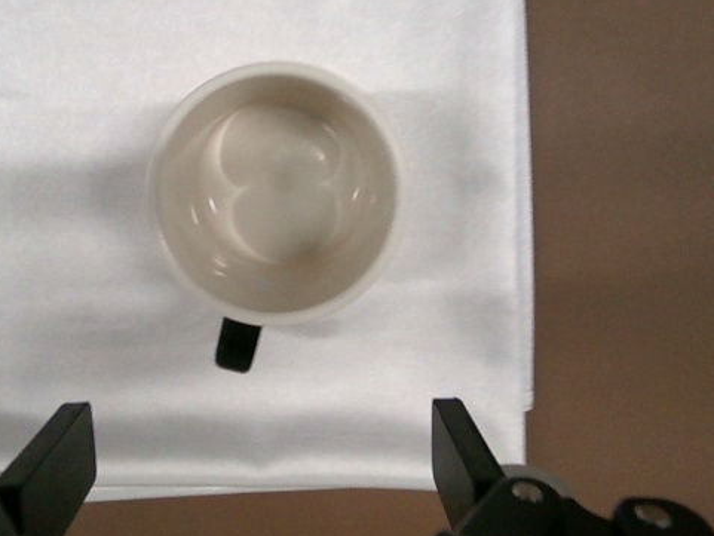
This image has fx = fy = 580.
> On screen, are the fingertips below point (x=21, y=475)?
no
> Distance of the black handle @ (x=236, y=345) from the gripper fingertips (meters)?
~0.109m
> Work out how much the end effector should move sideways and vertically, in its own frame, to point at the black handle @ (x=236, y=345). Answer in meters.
left: 0.019m, then down: 0.021m
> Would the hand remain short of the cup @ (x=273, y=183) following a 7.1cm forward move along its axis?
yes
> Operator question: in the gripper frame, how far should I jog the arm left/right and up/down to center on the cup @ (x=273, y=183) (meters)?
left: 0.002m, then up: 0.053m
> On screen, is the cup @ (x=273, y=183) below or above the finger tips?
above
